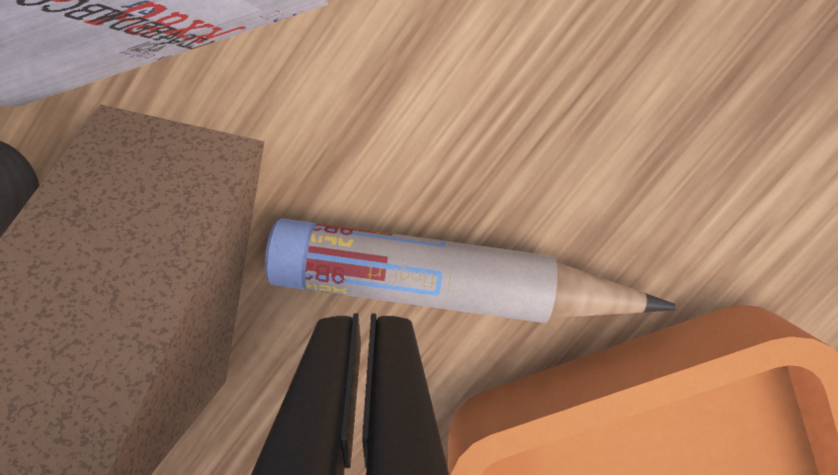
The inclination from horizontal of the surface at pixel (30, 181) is 90 deg.
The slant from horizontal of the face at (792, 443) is 0 deg.
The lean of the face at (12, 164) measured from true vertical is 0 deg.
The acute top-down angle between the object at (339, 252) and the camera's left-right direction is 8 deg.
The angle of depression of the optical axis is 78 deg.
